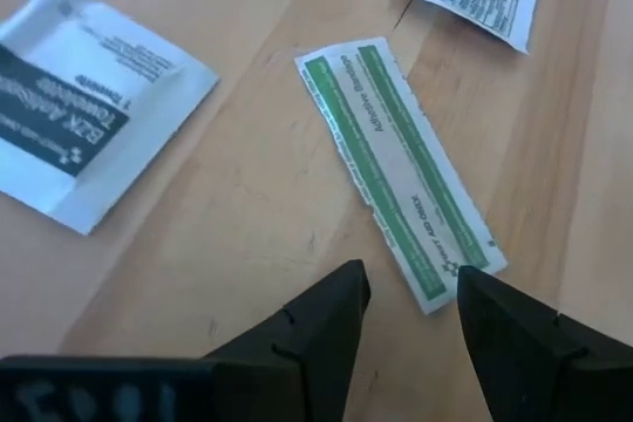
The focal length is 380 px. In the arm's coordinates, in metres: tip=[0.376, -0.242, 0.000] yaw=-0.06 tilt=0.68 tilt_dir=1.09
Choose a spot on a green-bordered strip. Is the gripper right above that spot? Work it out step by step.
Green-bordered strip: at (394, 167)
Spot straight below the gripper: (403, 280)
Error right in the image ≈ -0.011 m
Error up in the image ≈ 0.026 m
Image right, in the arm's axes = (cos(yaw), sin(yaw)) = (cos(-0.06), sin(-0.06)) = (0.998, -0.060)
Image up, in the arm's axes = (-sin(yaw), cos(yaw)) = (0.060, 0.998)
Move = error right × image right + error up × image up = -0.011 × (0.998, -0.060) + 0.026 × (0.060, 0.998) = (-0.009, 0.027) m
Goal = tip + move = (0.376, -0.242) + (-0.009, 0.027) = (0.367, -0.215) m
Length of the move = √((-0.009)² + 0.027²) = 0.028 m
Lined up (within 0.02 m)? 0.028 ≥ 0.02, so no
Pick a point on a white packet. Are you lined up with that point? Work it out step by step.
White packet: at (77, 111)
Spot straight below the gripper: (403, 280)
Error right in the image ≈ -0.084 m
Error up in the image ≈ 0.036 m
Image right, in the arm's axes = (cos(yaw), sin(yaw)) = (cos(-0.06), sin(-0.06)) = (0.998, -0.060)
Image up, in the arm's axes = (-sin(yaw), cos(yaw)) = (0.060, 0.998)
Move = error right × image right + error up × image up = -0.084 × (0.998, -0.060) + 0.036 × (0.060, 0.998) = (-0.082, 0.041) m
Goal = tip + move = (0.376, -0.242) + (-0.082, 0.041) = (0.294, -0.201) m
Length of the move = √((-0.082)² + 0.041²) = 0.092 m
Lined up (within 0.02 m)? 0.092 ≥ 0.02, so no
